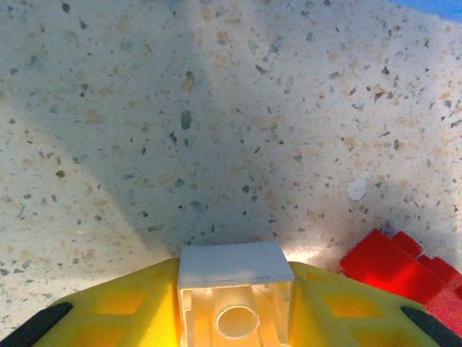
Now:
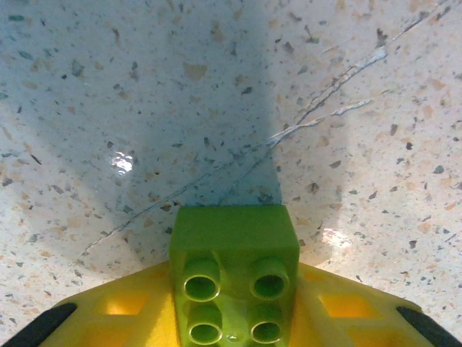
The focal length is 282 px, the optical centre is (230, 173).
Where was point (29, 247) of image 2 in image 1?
out of view
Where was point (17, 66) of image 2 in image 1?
out of view
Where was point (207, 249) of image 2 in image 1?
moved
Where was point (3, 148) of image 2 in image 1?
out of view
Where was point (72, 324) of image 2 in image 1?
on the gripper
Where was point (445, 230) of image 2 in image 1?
out of view
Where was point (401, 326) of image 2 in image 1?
on the gripper
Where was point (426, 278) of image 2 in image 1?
out of view
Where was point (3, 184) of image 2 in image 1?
out of view
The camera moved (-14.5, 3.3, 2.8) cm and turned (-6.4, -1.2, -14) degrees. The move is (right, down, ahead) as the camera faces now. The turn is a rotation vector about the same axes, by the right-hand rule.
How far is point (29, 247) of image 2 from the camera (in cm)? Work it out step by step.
Match in image 1: out of view, so can't triangulate
Estimated depth ≈ 8.8 cm
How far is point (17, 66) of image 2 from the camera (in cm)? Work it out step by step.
Match in image 1: out of view, so can't triangulate
Estimated depth ≈ 6.6 cm
